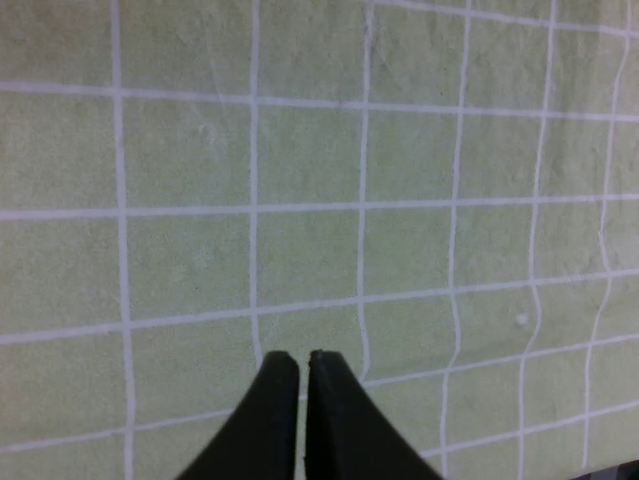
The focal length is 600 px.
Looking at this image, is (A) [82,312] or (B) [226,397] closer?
(A) [82,312]

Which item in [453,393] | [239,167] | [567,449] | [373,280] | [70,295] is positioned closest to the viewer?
[70,295]

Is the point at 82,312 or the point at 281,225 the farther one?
the point at 281,225

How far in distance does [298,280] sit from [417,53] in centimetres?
10.4

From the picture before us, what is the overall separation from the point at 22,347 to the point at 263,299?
0.278 feet

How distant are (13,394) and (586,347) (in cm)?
27.3

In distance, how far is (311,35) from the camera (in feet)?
0.735

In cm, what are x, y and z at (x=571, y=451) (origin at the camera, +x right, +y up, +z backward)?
(13.4, -11.3, -32.7)

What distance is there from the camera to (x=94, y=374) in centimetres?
20.2

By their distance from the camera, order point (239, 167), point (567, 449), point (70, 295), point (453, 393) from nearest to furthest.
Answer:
point (70, 295) → point (239, 167) → point (453, 393) → point (567, 449)

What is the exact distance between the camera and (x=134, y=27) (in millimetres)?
194

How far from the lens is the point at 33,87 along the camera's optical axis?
0.600ft

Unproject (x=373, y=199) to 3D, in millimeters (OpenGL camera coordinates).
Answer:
(22, 17, -247)

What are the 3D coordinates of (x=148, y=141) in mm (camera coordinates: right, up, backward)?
(-58, 33, -201)

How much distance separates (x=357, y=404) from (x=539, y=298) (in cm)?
23.1

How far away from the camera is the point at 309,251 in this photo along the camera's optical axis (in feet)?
0.775

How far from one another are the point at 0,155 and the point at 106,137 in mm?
32

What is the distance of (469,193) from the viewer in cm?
27.1

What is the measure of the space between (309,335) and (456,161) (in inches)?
3.92

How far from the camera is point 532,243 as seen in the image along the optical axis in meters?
0.294

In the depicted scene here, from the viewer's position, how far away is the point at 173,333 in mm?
213

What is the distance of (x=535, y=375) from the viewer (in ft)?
1.007

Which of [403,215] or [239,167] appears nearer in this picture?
[239,167]
